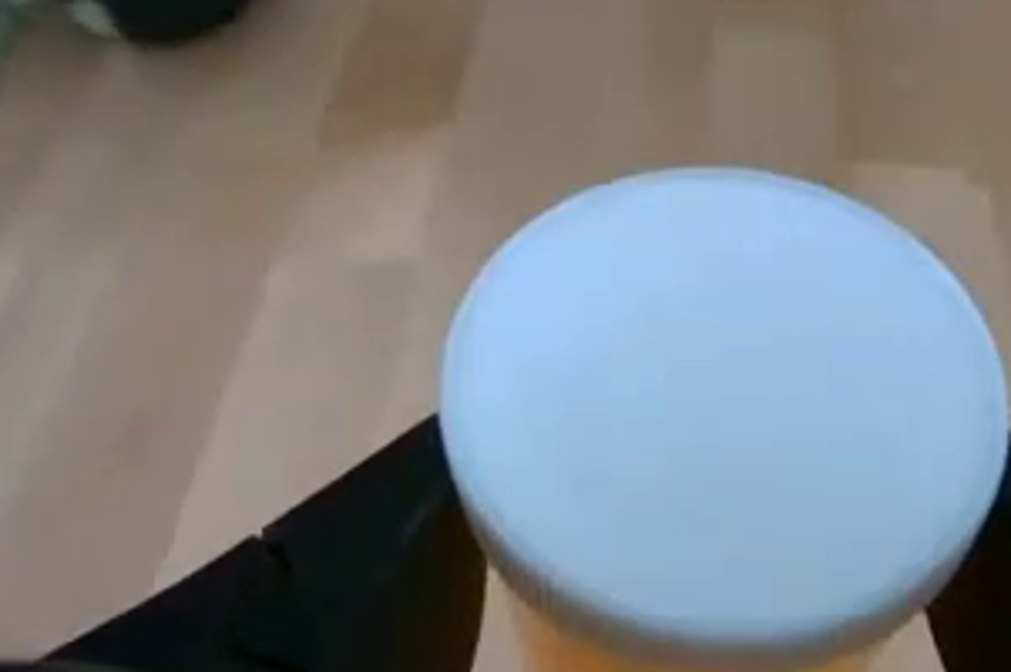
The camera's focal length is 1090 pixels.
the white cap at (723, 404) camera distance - 0.084 meters
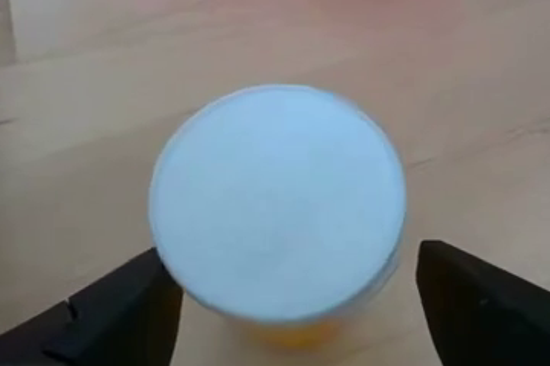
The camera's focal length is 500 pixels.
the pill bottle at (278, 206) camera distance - 0.081 meters
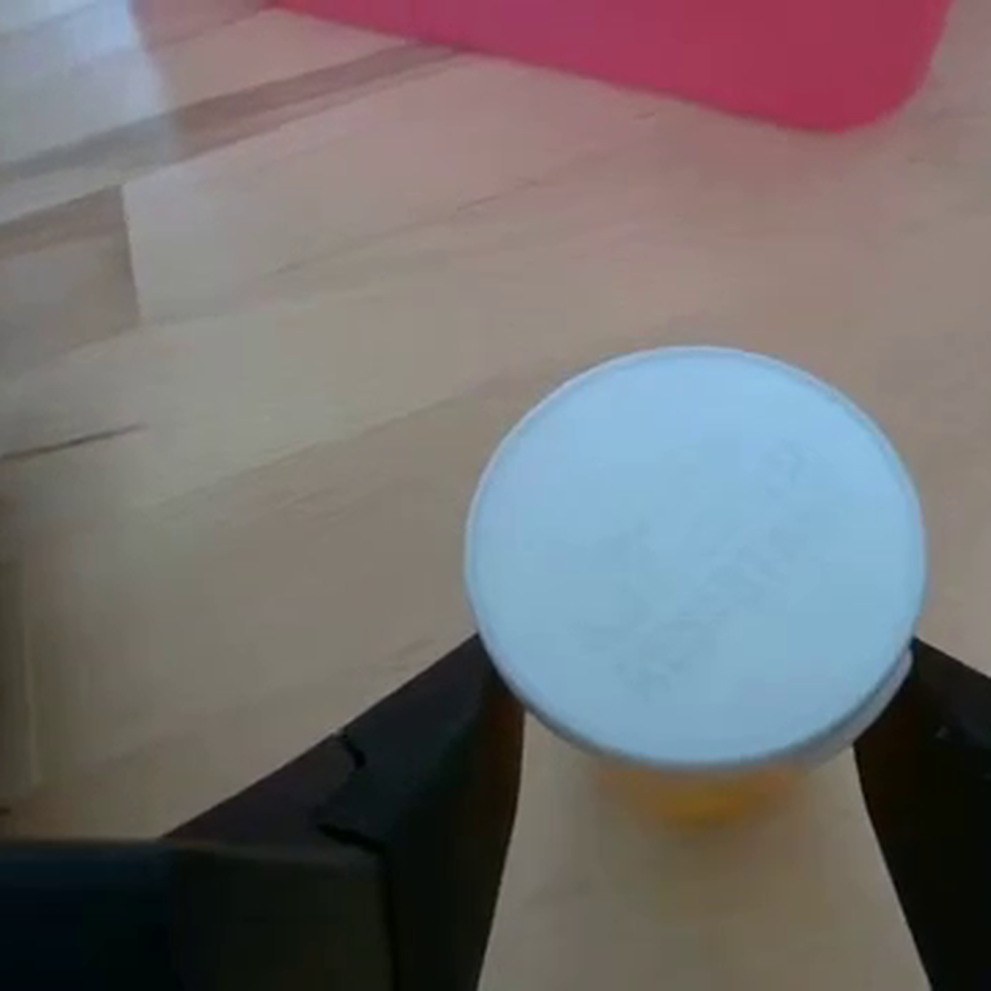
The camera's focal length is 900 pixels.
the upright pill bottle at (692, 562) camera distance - 0.080 meters
